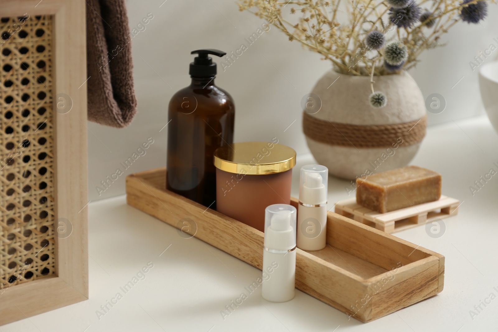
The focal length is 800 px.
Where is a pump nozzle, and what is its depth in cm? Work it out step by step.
Location: (204, 63)
Opposite edges: (192, 76), (216, 49)
Apparent size = sqrt((216 - 192)^2 + (76 - 49)^2) = 36 px
Actual size: about 4.2 cm
Distance = focal length * actual size / apparent size = 800 * 4.2 / 36 = 93.3 cm
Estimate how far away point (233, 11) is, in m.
1.117
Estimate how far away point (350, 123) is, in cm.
106.2
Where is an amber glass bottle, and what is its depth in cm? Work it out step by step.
Location: (198, 131)
Opposite edges: (191, 199), (208, 49)
Apparent size = sqrt((208 - 191)^2 + (199 - 49)^2) = 151 px
Actual size: about 18.1 cm
Distance = focal length * actual size / apparent size = 800 * 18.1 / 151 = 95.9 cm
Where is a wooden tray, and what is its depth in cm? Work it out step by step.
Location: (325, 273)
Opposite edges: (128, 195), (437, 292)
Apparent size = sqrt((437 - 128)^2 + (292 - 195)^2) = 324 px
Actual size: about 34.4 cm
Distance = focal length * actual size / apparent size = 800 * 34.4 / 324 = 84.9 cm
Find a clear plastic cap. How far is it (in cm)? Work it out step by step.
Location: (280, 227)
Opposite edges: (279, 250), (281, 204)
Apparent size = sqrt((281 - 279)^2 + (250 - 204)^2) = 46 px
Actual size: about 4.5 cm
Distance = focal length * actual size / apparent size = 800 * 4.5 / 46 = 78.3 cm
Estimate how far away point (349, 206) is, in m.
0.991
